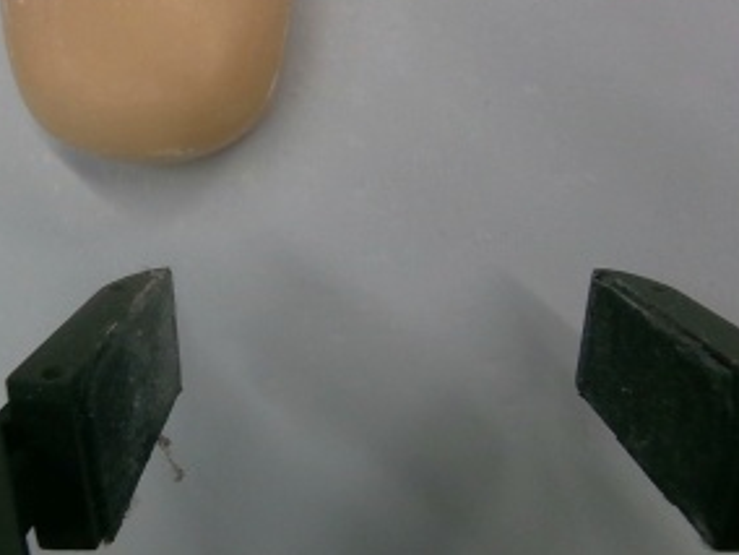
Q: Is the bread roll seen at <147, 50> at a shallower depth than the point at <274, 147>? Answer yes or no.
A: Yes.
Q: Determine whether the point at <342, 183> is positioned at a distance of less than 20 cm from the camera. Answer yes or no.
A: Yes.
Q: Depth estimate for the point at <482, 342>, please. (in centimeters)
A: 11.6 cm.
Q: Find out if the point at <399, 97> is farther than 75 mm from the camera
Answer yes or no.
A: Yes.
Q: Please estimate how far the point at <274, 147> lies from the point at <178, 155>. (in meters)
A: 0.022 m.
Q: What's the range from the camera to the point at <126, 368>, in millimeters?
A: 72 mm.
